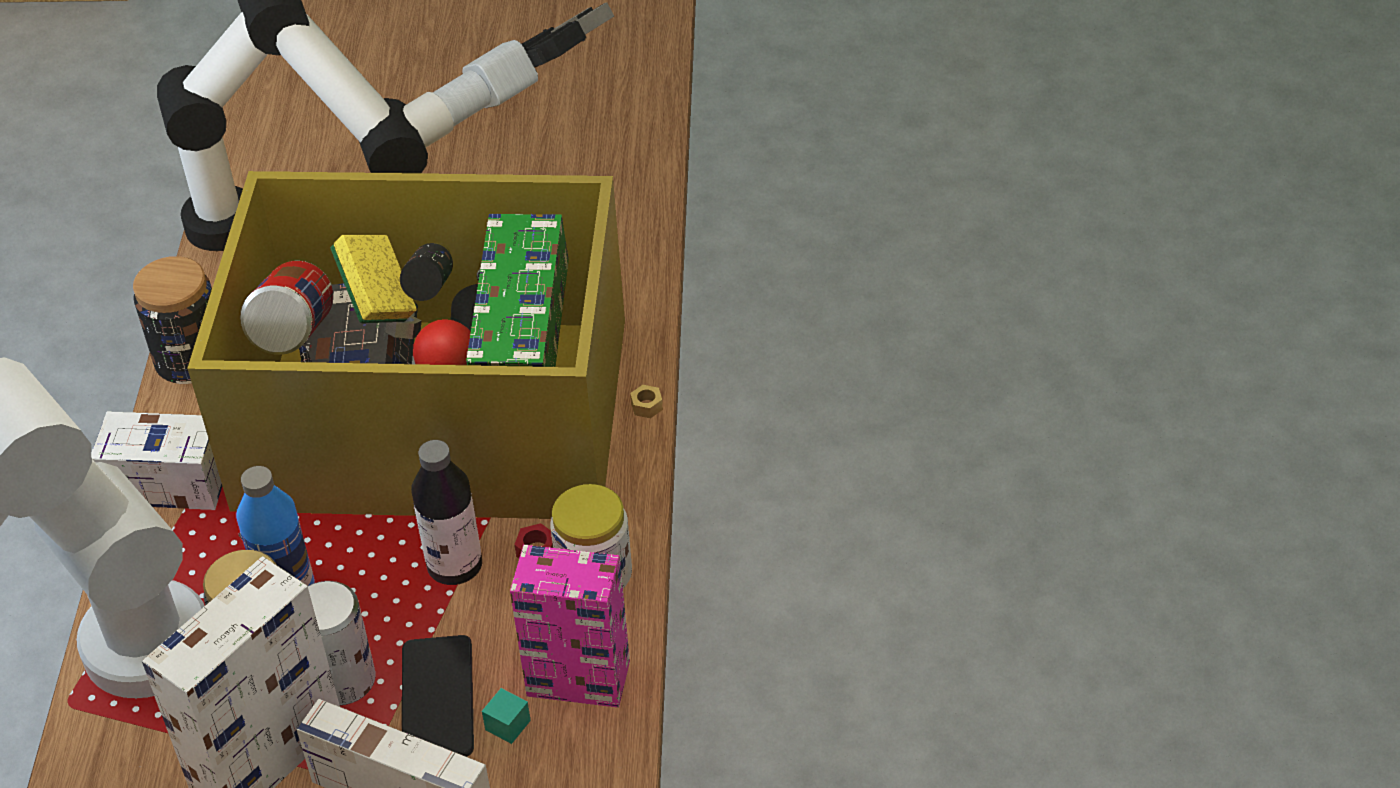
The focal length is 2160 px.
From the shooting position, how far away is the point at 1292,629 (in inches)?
115.68

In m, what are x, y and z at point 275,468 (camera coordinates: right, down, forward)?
(-0.444, 0.078, 2.261)

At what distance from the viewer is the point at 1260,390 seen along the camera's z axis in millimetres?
3244

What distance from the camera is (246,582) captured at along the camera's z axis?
6.471ft

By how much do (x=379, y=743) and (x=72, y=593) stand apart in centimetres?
121.3

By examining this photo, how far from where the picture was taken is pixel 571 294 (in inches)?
96.59

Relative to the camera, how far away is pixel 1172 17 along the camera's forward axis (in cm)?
387.6

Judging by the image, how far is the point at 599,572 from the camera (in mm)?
2026

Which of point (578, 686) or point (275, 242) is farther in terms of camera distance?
point (275, 242)

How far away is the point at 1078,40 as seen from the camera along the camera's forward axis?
3.840 metres

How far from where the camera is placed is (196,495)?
2303 mm

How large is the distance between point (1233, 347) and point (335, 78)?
1537mm

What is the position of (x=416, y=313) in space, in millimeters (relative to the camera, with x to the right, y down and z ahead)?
(-312, -89, 2381)

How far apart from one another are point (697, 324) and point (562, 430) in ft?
3.963

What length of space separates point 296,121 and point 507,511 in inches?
29.18

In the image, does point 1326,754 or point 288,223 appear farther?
point 1326,754

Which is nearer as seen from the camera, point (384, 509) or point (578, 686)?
point (578, 686)

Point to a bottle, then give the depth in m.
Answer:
[426, 271], 2.257 m

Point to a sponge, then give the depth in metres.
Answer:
(372, 278), 2.255 metres
